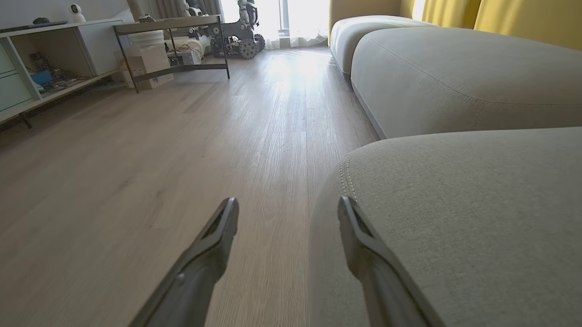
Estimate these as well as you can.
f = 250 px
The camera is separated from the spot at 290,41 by 3503 millimetres.
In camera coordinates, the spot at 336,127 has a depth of 1203 millimetres.
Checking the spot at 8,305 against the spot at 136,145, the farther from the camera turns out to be the spot at 136,145.
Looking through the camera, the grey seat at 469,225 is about 189 millimetres away.
